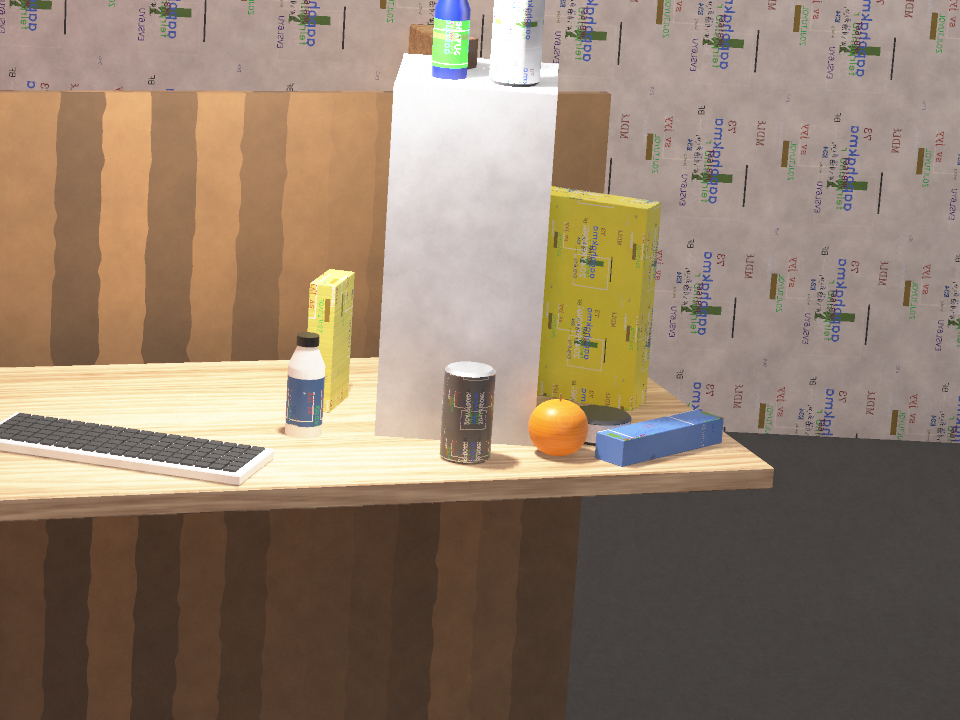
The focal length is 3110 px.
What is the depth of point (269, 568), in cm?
465.5
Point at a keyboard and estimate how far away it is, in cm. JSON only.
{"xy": [132, 449], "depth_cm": 392.9}
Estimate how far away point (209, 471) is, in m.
3.871
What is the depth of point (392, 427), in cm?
411.2
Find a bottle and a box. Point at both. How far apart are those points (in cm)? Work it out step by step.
Bottle: at (305, 388), depth ~ 406.7 cm
Box: at (598, 298), depth ~ 429.1 cm
Gap across the image ~ 41.0 cm
Depth gap = 429.1 - 406.7 = 22.4 cm
Total distance = sqrt(gap across the image**2 + depth gap**2) = sqrt(41.0**2 + 22.4**2) = 46.7 cm
